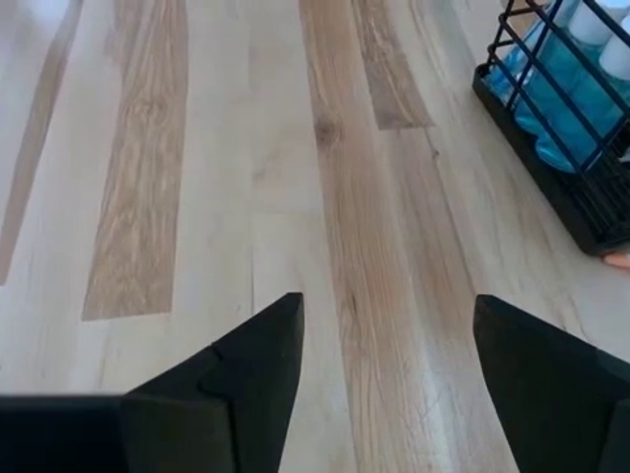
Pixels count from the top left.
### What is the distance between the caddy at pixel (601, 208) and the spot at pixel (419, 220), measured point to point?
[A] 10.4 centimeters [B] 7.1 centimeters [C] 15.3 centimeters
A

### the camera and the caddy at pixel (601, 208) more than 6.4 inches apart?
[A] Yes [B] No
A

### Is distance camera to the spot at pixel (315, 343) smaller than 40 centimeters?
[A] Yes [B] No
A

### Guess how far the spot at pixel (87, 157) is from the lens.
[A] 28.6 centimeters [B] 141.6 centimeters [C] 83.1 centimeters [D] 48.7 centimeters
A

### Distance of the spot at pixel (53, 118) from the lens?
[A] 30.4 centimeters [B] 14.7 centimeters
A

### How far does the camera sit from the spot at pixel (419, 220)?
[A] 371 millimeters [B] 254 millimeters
B

